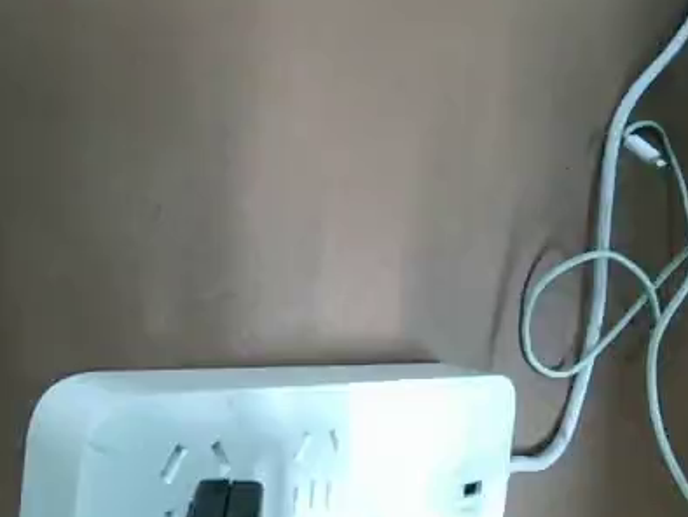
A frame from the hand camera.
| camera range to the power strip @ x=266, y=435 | 16.7 centimetres |
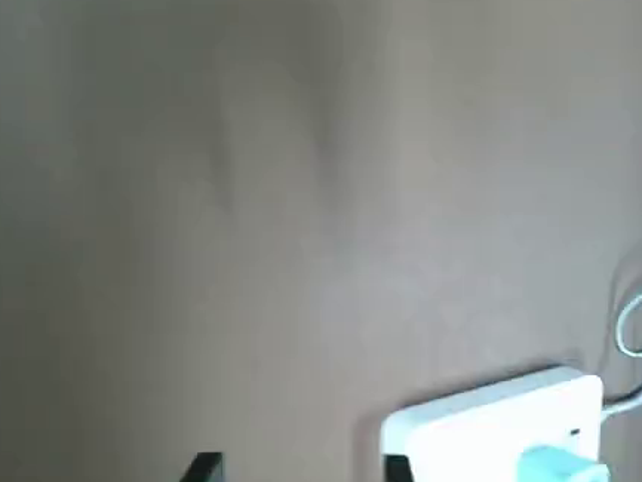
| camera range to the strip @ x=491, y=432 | 36.3 centimetres |
